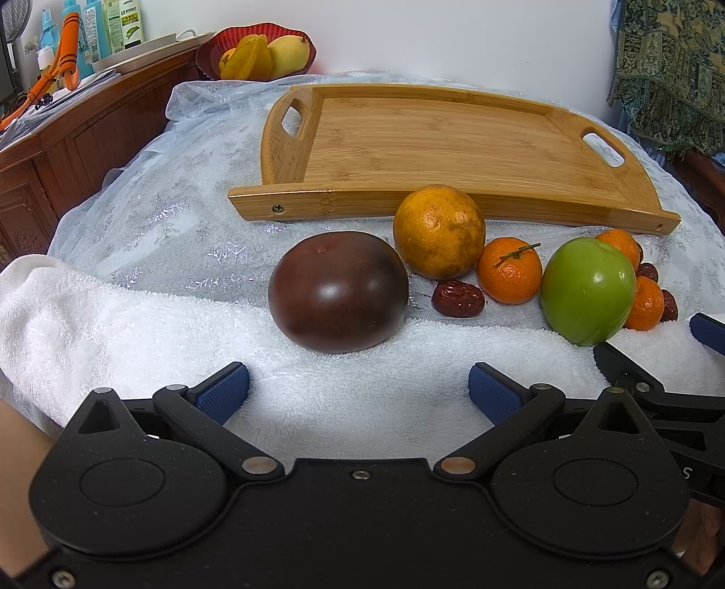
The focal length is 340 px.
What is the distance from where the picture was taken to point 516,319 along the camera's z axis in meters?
0.179

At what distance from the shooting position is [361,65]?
632 millimetres

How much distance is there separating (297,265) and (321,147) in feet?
0.579

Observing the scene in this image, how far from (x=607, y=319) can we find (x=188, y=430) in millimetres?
186

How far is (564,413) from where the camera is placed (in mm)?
81

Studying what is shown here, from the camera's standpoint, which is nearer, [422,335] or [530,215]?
[422,335]

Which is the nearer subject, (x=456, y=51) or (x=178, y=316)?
(x=178, y=316)

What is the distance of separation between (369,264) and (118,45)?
0.735 m

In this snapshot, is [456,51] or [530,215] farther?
[456,51]

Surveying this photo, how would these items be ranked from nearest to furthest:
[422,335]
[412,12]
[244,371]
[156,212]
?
[244,371] < [422,335] < [156,212] < [412,12]

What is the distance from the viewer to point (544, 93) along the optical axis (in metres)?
0.628

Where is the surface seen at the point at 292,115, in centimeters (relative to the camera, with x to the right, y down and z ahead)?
(-7.5, -18.4, 33.0)

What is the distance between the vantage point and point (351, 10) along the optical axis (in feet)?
1.758

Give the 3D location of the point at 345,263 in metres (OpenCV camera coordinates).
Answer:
(-0.006, -0.009, 0.143)

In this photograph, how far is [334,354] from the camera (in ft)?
0.498

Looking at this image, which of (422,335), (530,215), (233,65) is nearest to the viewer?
(422,335)

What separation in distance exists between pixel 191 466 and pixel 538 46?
87.7 centimetres

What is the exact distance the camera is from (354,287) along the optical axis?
13.9 centimetres

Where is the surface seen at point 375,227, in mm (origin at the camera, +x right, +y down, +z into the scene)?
(9, -37, 215)

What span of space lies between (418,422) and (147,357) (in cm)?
13.8

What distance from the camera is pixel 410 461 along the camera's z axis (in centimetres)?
6.2

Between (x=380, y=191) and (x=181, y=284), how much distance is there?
0.137m

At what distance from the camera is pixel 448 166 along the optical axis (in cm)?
26.0
